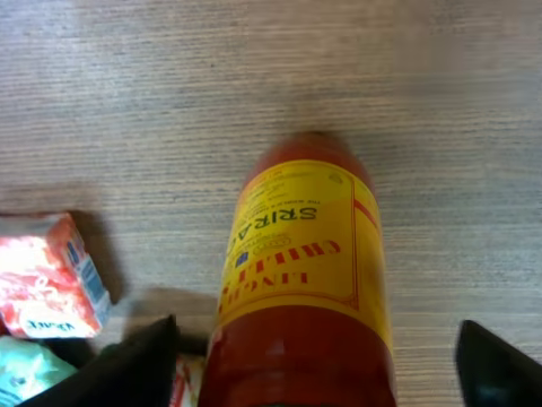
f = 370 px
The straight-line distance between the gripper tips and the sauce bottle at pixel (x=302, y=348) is 13 mm.
